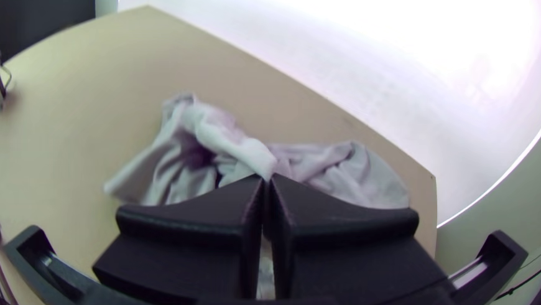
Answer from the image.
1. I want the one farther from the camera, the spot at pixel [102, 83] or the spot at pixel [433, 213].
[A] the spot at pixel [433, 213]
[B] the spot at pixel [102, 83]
A
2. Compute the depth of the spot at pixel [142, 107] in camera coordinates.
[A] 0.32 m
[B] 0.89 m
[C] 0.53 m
A
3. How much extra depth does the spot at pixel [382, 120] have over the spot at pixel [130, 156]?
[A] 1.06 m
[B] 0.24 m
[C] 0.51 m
B
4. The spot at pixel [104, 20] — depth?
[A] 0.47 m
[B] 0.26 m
A
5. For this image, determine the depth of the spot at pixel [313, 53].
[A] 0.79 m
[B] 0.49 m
B
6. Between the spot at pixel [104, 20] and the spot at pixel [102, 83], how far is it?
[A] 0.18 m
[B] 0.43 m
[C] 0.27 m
B
